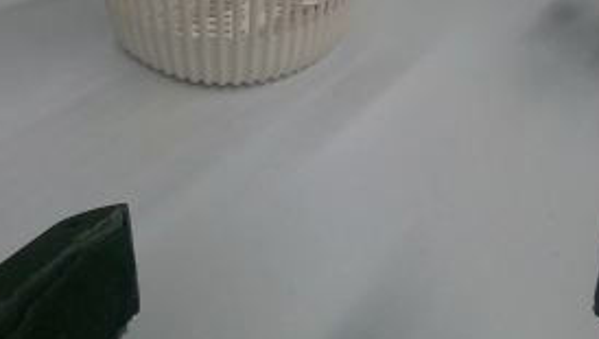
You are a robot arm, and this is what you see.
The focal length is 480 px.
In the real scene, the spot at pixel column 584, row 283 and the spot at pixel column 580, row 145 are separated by 4 inches, point to point.
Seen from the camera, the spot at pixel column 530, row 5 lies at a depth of 14 inches.
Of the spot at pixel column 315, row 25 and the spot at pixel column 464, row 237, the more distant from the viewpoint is the spot at pixel column 315, row 25.
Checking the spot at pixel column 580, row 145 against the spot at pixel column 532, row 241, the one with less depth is the spot at pixel column 532, row 241.
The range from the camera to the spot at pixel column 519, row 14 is 14 inches.
